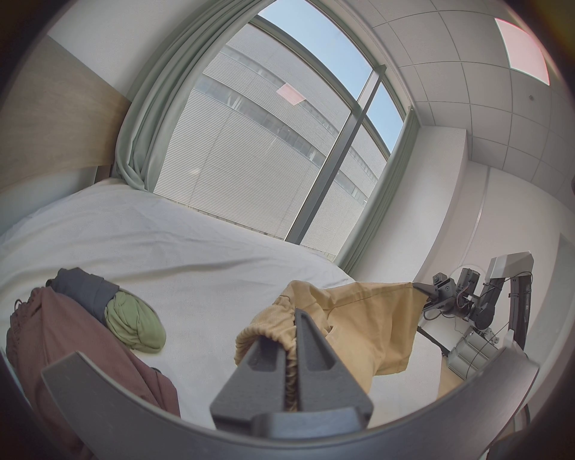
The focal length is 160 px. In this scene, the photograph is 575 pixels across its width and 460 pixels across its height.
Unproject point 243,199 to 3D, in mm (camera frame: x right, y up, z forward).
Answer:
(-366, 256, 1257)

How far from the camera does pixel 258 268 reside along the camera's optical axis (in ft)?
2.270

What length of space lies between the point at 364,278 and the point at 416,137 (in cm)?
239.0

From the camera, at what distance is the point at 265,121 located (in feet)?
3.571

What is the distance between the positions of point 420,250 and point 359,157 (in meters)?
1.362

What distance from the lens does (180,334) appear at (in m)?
0.245

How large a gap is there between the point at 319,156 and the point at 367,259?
4.897 feet

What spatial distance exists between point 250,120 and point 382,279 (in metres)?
2.248

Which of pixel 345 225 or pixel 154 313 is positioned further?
pixel 345 225

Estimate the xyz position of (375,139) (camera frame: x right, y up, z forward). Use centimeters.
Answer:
(116.0, 119.5, 168.7)

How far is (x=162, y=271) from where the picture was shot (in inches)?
14.09

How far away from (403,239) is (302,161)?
5.240 feet

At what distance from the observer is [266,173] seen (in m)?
1.271

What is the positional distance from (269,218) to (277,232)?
0.176 meters

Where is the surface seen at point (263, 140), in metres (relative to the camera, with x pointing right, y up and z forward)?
(-0.193, 0.729, 1.146)

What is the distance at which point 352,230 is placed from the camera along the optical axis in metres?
1.880

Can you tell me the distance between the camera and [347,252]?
73.18 inches

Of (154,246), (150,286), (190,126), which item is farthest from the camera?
(190,126)

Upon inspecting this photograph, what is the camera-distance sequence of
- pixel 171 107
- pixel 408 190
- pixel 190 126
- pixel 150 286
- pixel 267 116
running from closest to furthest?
pixel 150 286 → pixel 171 107 → pixel 190 126 → pixel 267 116 → pixel 408 190

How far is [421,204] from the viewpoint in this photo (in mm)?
1633

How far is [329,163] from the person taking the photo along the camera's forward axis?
1471mm

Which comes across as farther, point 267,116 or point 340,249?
point 340,249

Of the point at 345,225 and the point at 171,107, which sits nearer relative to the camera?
the point at 171,107
